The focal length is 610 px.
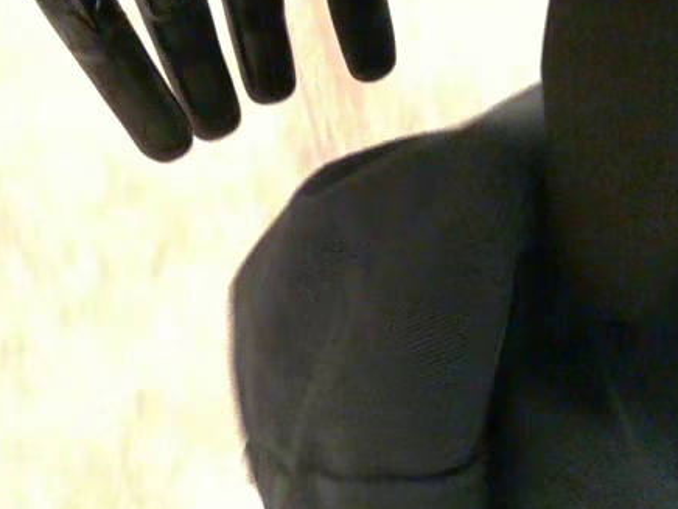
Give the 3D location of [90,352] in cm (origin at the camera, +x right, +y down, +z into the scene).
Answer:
(-18.9, 7.4, 47.1)

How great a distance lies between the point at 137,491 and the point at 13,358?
139 millimetres

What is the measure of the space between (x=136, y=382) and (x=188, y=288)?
0.082 m

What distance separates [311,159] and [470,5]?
210 millimetres

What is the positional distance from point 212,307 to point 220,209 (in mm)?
80

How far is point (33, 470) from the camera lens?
457 mm

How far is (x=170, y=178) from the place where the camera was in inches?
19.22

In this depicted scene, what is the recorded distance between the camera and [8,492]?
45.1cm

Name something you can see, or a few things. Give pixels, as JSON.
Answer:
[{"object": "cloth", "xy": [392, 371]}]

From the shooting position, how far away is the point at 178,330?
19.45 inches

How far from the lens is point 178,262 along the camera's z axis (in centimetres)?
49.2

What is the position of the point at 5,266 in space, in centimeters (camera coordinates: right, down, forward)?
(-24.8, 0.9, 45.6)

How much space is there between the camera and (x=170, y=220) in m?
0.489

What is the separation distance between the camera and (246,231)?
509 mm

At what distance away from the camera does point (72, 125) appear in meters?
0.475
